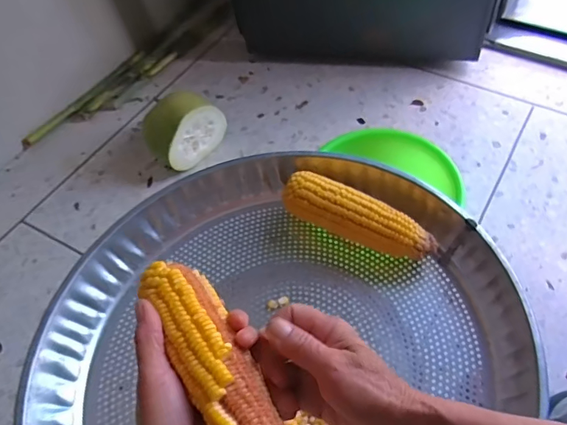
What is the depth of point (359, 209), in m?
0.522
